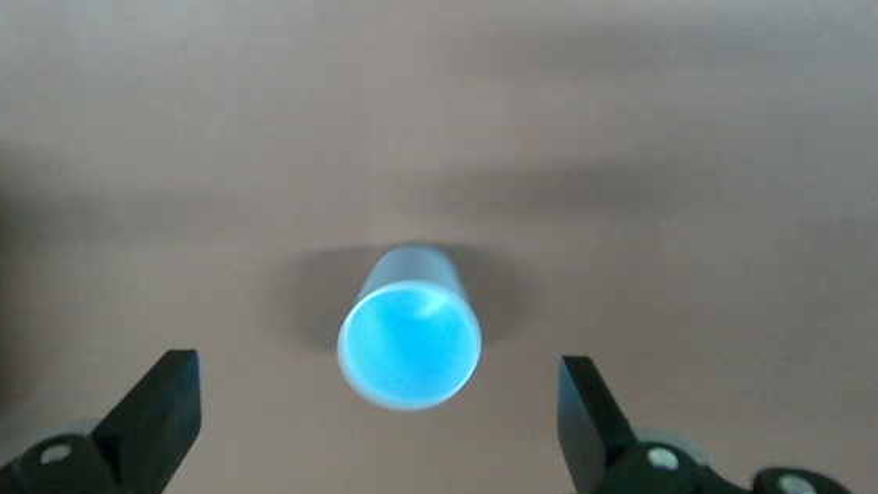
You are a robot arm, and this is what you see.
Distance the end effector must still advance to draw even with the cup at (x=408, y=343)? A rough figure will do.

23 cm

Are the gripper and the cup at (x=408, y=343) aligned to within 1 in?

No

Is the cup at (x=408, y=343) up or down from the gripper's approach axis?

Down

